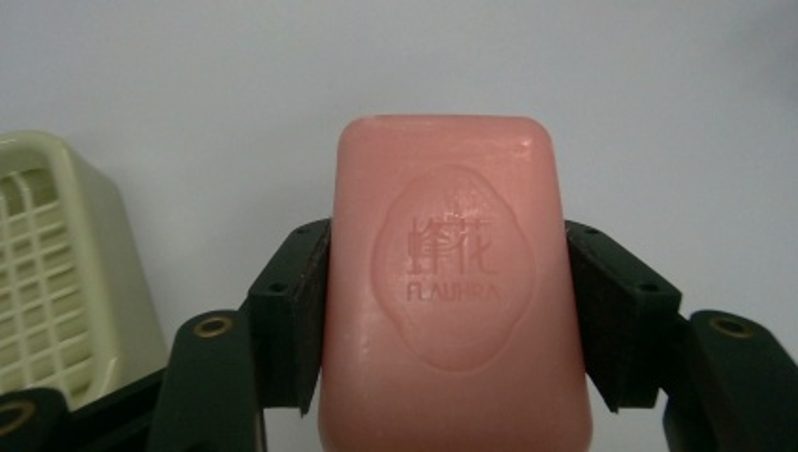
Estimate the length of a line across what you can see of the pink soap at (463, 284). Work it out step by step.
True size ≈ 4.8 cm
Edge pixels: (330, 284), (571, 284)
Size in pixels = 571 - 330 = 241 px
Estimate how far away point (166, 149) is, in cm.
19.5
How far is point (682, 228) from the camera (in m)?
0.192
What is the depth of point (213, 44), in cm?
22.7
